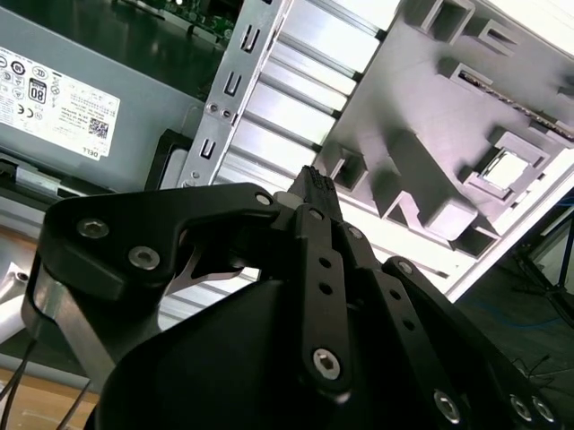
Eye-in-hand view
In this image, which is closer: pixel (116, 268) or pixel (228, 191)? Answer: pixel (116, 268)
In this image, which is closer: pixel (541, 196) or pixel (125, 299)? Answer: pixel (125, 299)
In this image, which is closer: pixel (112, 167) or pixel (308, 302)? Answer: pixel (308, 302)
Estimate depth: pixel (40, 154). I need it in millimetres. No need to be exact. Answer: ~208 millimetres
What distance separates pixel (40, 154) from pixel (112, 167)? I need it in millimetres. No need to be exact. Answer: ~42 millimetres
What's the spatial distance between pixel (228, 191) and pixel (116, 268)? I need it in millimetres. No need to be exact. Answer: ~48 millimetres
